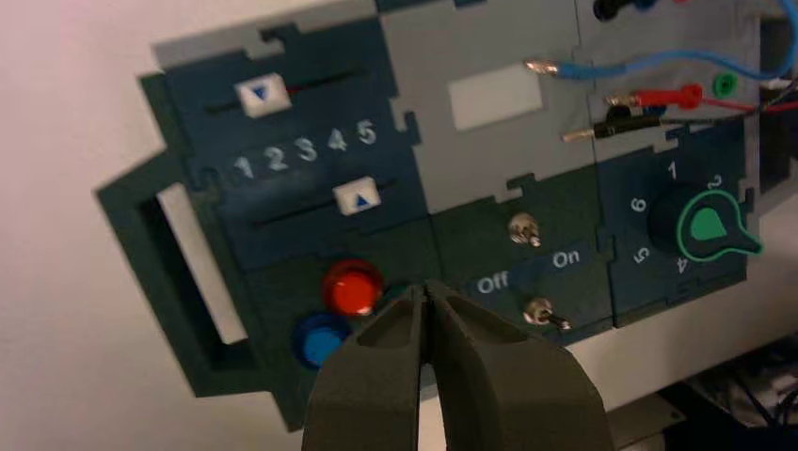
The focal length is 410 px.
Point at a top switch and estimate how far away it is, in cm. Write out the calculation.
Position in the image: (262, 91)
Endpoints: (240, 102), (286, 88)
Size in pixels = √((286 − 240)² + (102 − 88)²) = 48 px
Physical size ≈ 2.1 cm
Depth = focal length × physical size ÷ size in pixels = 410 × 2.1 ÷ 48 = 17.9 cm
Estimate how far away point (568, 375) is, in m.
0.074
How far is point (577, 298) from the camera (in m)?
0.247
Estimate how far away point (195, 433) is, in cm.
30.9
